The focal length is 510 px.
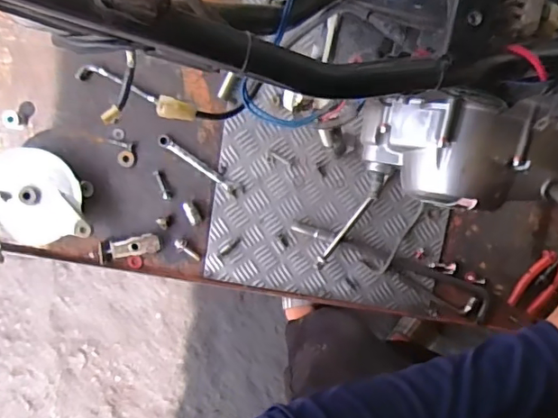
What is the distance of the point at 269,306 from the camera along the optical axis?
4.331ft

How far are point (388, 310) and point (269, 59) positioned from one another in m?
0.66

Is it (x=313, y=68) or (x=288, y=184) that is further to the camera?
(x=288, y=184)

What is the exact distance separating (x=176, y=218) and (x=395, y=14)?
539mm

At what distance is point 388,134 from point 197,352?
3.152ft

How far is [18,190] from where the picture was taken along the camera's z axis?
2.714 ft

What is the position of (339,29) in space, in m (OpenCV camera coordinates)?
(0.059, -0.166, 0.505)

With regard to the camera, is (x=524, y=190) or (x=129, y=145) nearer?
(x=524, y=190)

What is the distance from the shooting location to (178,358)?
1.32 metres

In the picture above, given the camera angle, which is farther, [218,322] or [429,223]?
[218,322]

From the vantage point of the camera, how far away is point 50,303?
1329 millimetres

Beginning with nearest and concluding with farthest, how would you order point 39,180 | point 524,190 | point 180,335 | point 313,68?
point 313,68 < point 524,190 < point 39,180 < point 180,335

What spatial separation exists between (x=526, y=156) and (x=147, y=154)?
1.985 ft

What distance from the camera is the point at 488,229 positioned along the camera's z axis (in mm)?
864

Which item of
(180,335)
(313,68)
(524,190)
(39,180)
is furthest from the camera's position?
(180,335)

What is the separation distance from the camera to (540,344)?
347mm

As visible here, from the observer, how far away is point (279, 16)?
39.6 centimetres

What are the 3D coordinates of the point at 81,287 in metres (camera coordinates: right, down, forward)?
(-0.504, 0.211, 1.329)

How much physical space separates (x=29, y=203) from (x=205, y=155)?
28.4cm

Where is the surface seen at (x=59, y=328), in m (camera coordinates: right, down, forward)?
(-0.567, 0.319, 1.335)

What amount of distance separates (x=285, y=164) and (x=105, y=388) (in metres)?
0.86

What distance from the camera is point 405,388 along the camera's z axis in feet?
1.14

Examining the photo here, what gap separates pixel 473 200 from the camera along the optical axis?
518mm
